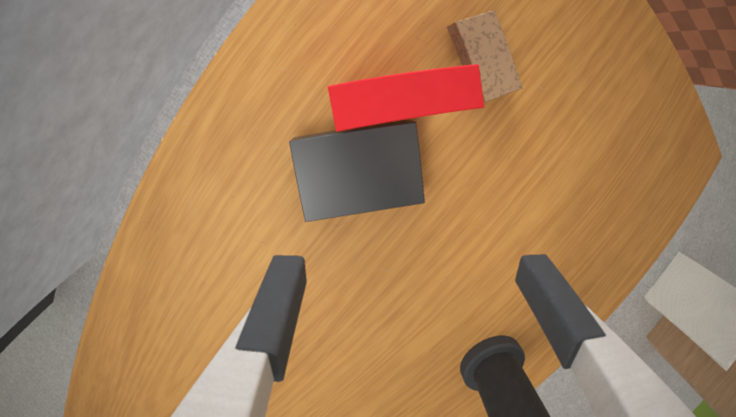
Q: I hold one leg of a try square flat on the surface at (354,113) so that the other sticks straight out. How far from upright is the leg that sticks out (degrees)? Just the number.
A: 0
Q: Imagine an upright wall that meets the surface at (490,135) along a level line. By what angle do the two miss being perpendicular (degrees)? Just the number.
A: 0
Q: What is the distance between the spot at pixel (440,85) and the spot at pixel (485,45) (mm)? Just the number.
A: 145
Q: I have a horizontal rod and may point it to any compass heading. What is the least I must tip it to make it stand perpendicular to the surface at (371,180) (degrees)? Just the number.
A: 90
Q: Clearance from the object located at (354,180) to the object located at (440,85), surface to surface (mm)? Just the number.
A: 13
